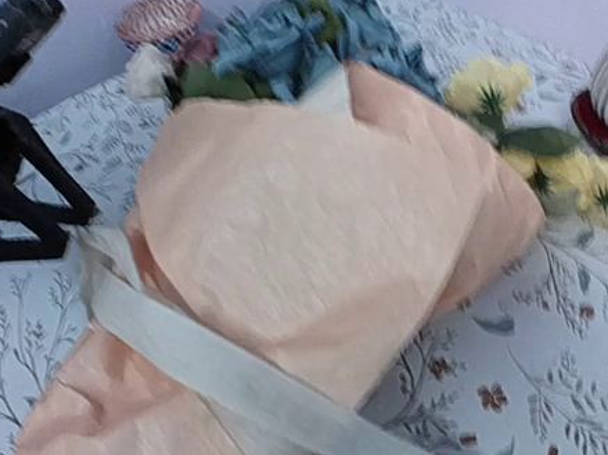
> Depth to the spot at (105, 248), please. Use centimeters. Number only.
23.0
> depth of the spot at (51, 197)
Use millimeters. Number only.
402
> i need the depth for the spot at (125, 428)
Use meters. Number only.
0.175
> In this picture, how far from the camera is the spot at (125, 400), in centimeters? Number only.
18.4
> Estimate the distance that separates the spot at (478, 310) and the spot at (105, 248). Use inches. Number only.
8.5
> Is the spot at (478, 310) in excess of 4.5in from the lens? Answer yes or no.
Yes
